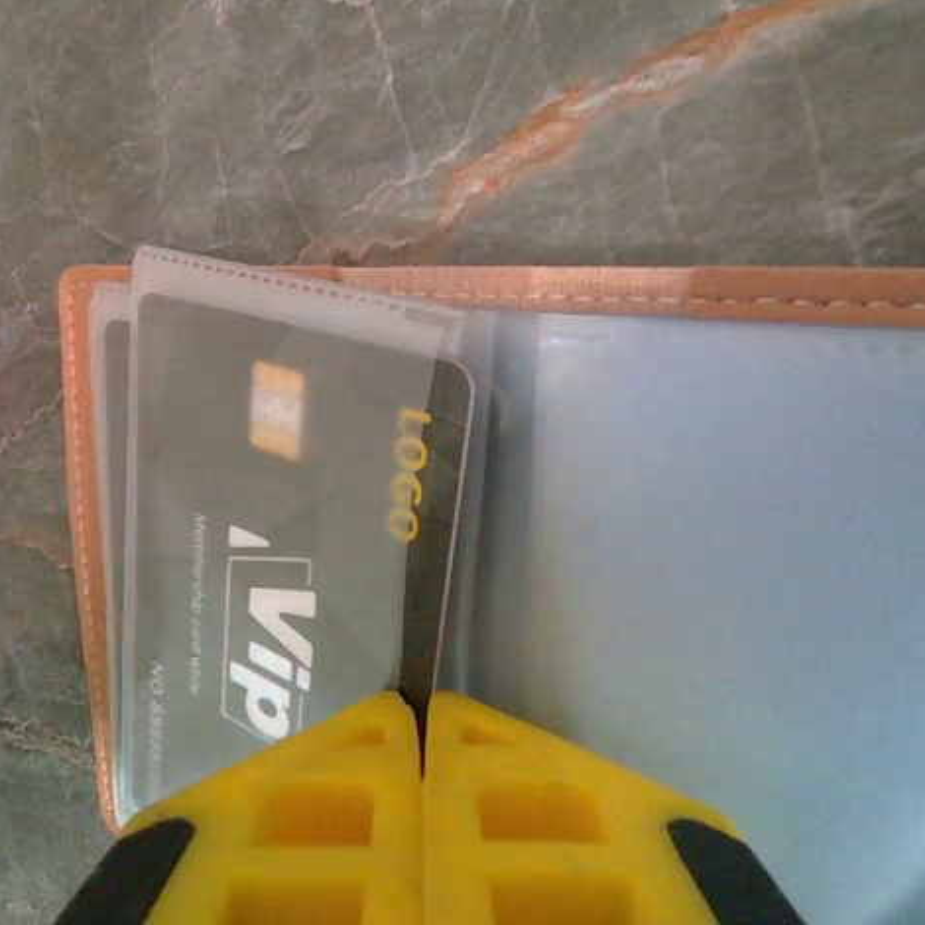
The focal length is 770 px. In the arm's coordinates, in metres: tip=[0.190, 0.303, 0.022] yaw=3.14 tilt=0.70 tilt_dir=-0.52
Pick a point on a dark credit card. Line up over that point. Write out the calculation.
Dark credit card: at (284, 552)
Going straight down, the gripper lands at: (457, 718)
Error right in the image ≈ -0.023 m
Error up in the image ≈ 0.020 m
Image right, in the arm's axes = (cos(yaw), sin(yaw)) = (cos(3.14), sin(3.14)) = (-1.000, 0.002)
Image up, in the arm's axes = (-sin(yaw), cos(yaw)) = (-0.002, -1.000)
Move = error right × image right + error up × image up = -0.023 × (-1.000, 0.002) + 0.020 × (-0.002, -1.000) = (0.023, -0.020) m
Target = tip + move = (0.190, 0.303) + (0.023, -0.020) = (0.213, 0.283) m
Length of the move = √(0.023² + (-0.020)²) = 0.030 m
Already lined up (within 0.02 m)? 0.030 ≥ 0.02, so no
